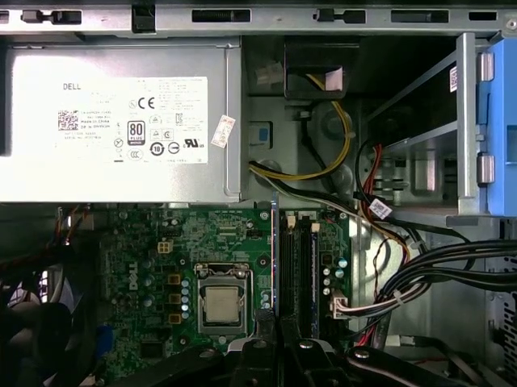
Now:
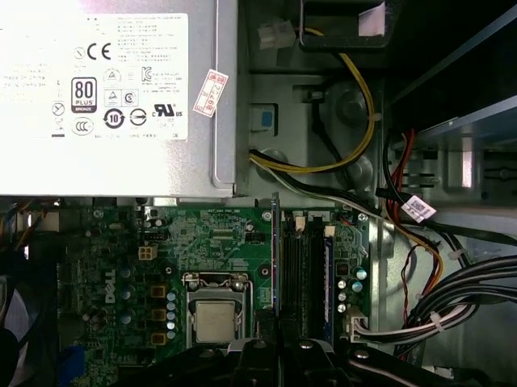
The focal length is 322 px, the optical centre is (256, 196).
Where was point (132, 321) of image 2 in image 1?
[152, 304]
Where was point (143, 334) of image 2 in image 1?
[161, 315]
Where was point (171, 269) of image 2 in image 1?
[184, 261]
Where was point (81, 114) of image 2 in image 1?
[134, 146]
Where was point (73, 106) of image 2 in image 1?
[129, 141]
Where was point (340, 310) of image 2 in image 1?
[325, 292]
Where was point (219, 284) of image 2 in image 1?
[224, 272]
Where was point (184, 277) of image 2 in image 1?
[196, 267]
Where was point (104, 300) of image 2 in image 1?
[128, 287]
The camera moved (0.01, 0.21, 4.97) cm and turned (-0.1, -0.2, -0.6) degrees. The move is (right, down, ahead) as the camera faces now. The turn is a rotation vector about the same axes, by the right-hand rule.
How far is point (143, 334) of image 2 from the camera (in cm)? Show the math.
Match in image 1: (161, 315)
Lens distortion: small
Corrected for the turn = (161, 315) rotated by (0.1, 0.2, 0.6) degrees = (161, 313)
Disparity in y = 313 - 334 = -21 px
Pixels from centre = 313 - 196 = 117 px
Depth = (focal length * move down - pixels from centre * move ahead) / disparity = (322 * 0.21 - 117 * 4.97) / (-21) = (67.62 - 581.49) / (-21) = -513.87 / (-21) = 24.5 cm
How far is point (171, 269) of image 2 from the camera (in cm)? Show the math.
Match in image 1: (184, 261)
Lens distortion: small
Corrected for the turn = (184, 261) rotated by (0.1, 0.2, 0.6) degrees = (185, 260)
Disparity in x = 185 - 171 = 14 px
Pixels from centre = 185 - 256 = -71 px
Depth = (focal length * move right - pixels from centre * move ahead) / disparity = (322 * 0.01 - (-71) * 4.97) / 14 = (3.22 - (-352.87)) / 14 = 356.09 / 14 = 25.4 cm
